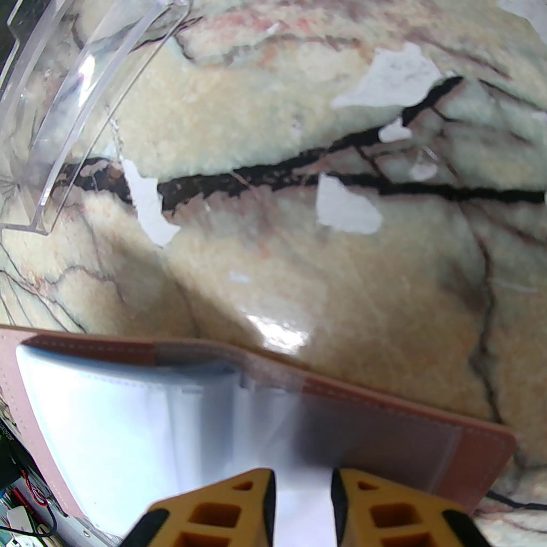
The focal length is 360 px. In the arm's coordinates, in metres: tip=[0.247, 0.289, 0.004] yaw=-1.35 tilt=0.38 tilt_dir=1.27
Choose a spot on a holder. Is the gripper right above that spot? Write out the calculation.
Holder: at (405, 422)
Where the gripper would land: (316, 454)
Error right in the picture ≈ 0.022 m
Error up in the picture ≈ 0.016 m
Picture right, in the arm's axes = (cos(yaw), sin(yaw)) = (cos(-1.35), sin(-1.35)) = (0.219, -0.976)
Picture up, in the arm's axes = (-sin(yaw), cos(yaw)) = (0.976, 0.219)
Move = error right * picture right + error up * picture up = 0.022 * (0.219, -0.976) + 0.016 * (0.976, 0.219) = (0.020, -0.018) m
Goal = tip + move = (0.247, 0.289) + (0.020, -0.018) = (0.267, 0.271) m
Distance to move = sqrt(0.020^2 + (-0.018)^2) = 0.027 m
Lined up (within 0.02 m)? 0.027 >= 0.02, so no
